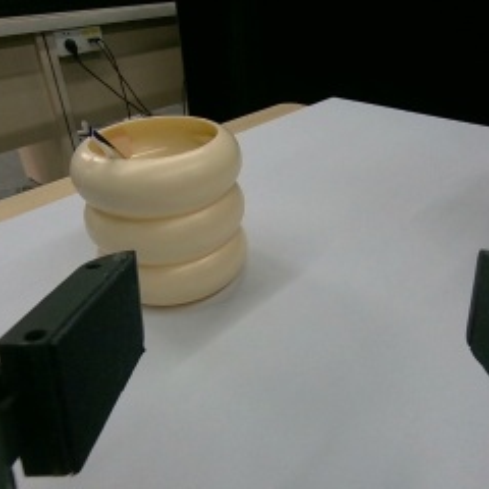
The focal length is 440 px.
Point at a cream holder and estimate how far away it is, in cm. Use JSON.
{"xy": [161, 194], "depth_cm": 23.7}
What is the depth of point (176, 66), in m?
1.825
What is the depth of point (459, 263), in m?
0.320
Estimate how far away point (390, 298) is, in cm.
28.9
